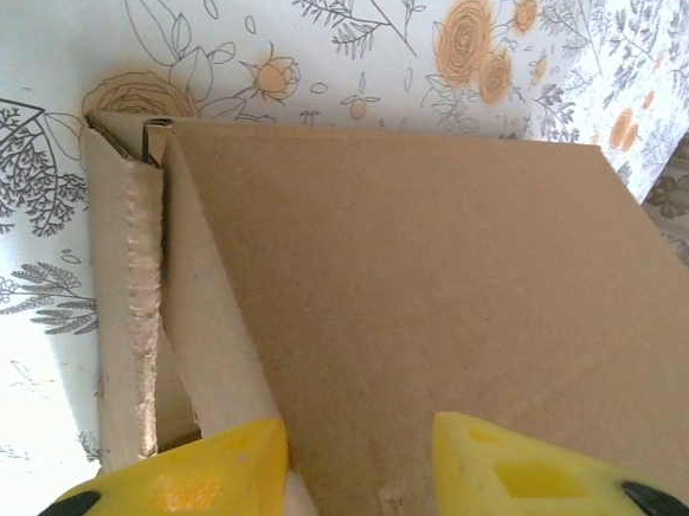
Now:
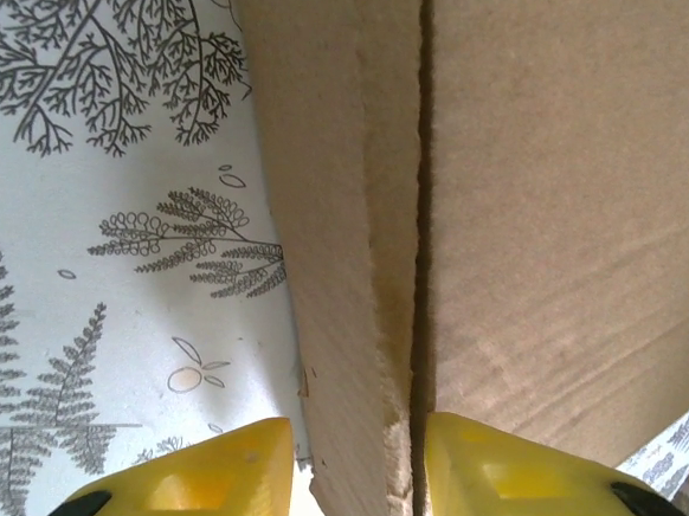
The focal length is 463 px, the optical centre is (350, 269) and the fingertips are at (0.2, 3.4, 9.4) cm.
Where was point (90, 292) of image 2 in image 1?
out of view
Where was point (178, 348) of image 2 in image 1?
[14, 369]
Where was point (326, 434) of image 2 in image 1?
[110, 424]
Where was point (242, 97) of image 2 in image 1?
[83, 210]
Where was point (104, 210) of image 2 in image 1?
out of view
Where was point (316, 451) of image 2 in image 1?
[104, 442]
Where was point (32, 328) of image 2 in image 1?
out of view
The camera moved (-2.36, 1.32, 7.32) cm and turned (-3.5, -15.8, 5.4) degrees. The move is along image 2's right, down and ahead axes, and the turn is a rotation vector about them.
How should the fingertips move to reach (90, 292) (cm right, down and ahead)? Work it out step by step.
Match in image 1: out of view, so can't triangulate
Estimated depth ≈ 9.9 cm
Right of the camera = (x - centre x) × depth / focal length = (90 - 350) × 9.9 / 463 = -5.6 cm
Down from the camera = (y - centre y) × depth / focal length = (292 - 269) × 9.9 / 463 = 0.5 cm
Offset = (right, down, depth) - fingertips = (-5.6, 0.5, 9.9) - (0.2, 3.4, 9.4) = (-5.8, -2.9, 0.5) cm
Between the fingers? no
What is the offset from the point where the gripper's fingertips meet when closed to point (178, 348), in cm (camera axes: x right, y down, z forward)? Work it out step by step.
Match in image 1: (14, 369)
Lens distortion: small, but the point shifts too little to triangulate reliably
Estimated depth ≈ 11.6 cm
Right of the camera = (x - centre x) × depth / focal length = (178 - 350) × 11.6 / 463 = -4.3 cm
Down from the camera = (y - centre y) × depth / focal length = (348 - 269) × 11.6 / 463 = 2.0 cm
Offset = (right, down, depth) - fingertips = (-4.3, 2.0, 11.6) - (0.2, 3.4, 9.4) = (-4.5, -1.4, 2.2) cm
Between the fingers? no
